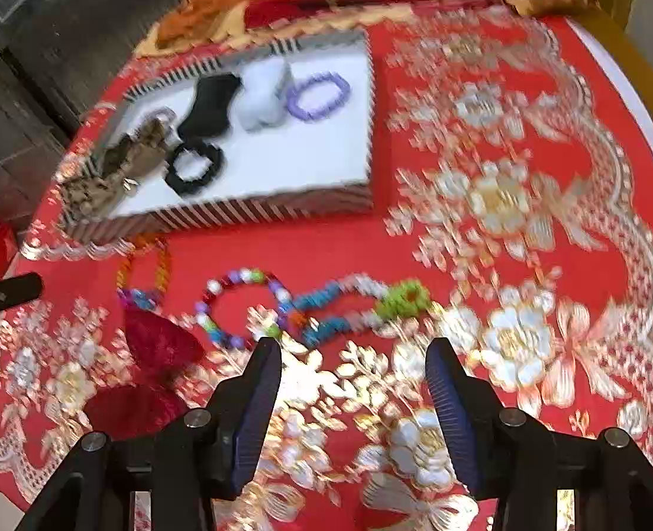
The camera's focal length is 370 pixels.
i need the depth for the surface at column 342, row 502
Around 18.7 cm.

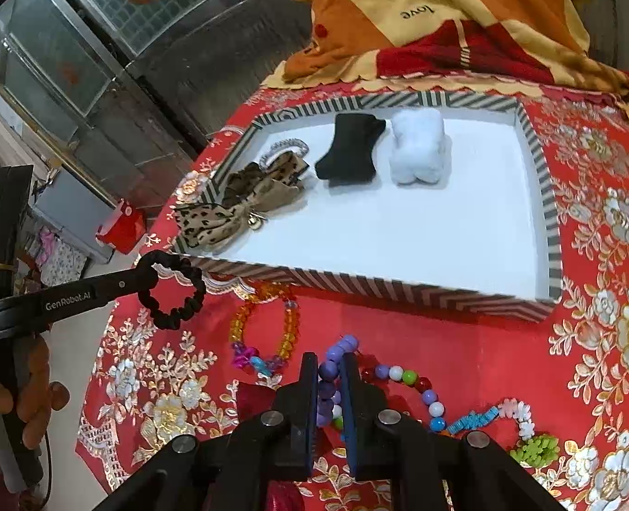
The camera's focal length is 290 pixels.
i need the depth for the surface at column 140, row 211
Around 217.3 cm.

